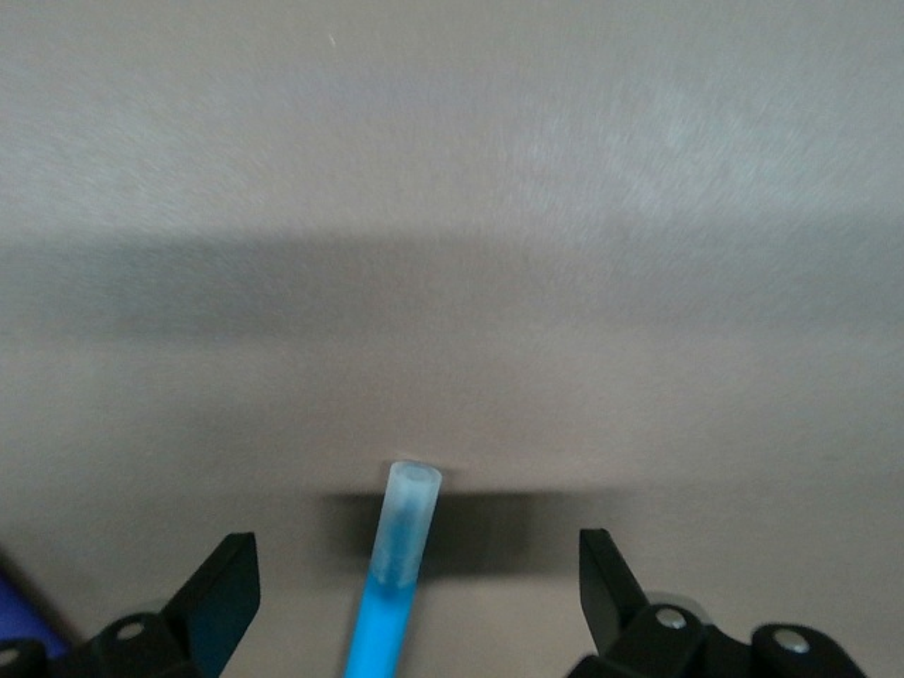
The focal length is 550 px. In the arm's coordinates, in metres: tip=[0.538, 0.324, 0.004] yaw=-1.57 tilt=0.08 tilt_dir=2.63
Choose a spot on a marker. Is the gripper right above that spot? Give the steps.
Marker: at (394, 565)
Where the gripper would land: (419, 539)
Gap right in the image ≈ -0.008 m
Gap up in the image ≈ -0.008 m
Image right, in the arm's axes = (cos(yaw), sin(yaw)) = (cos(-1.57), sin(-1.57)) = (0.001, -1.000)
Image up, in the arm's axes = (-sin(yaw), cos(yaw)) = (1.000, 0.001)
Move = gap right × image right + gap up × image up = -0.008 × (0.001, -1.000) + (-0.008) × (1.000, 0.001) = (-0.008, 0.008) m
New position = tip + move = (0.538, 0.324) + (-0.008, 0.008) = (0.530, 0.332) m
Distance to move = √((-0.008)² + 0.008²) = 0.011 m
Lined up (within 0.02 m)? 0.011 < 0.02, so yes
